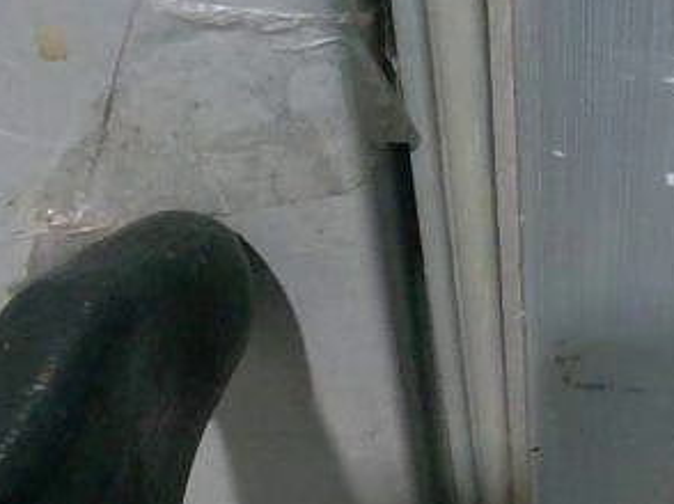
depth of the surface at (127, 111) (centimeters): 10
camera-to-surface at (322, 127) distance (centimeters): 10
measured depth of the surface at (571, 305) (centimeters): 10
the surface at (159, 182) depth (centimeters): 11
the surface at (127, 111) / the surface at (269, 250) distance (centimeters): 2
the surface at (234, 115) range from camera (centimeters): 10
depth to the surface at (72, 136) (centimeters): 11
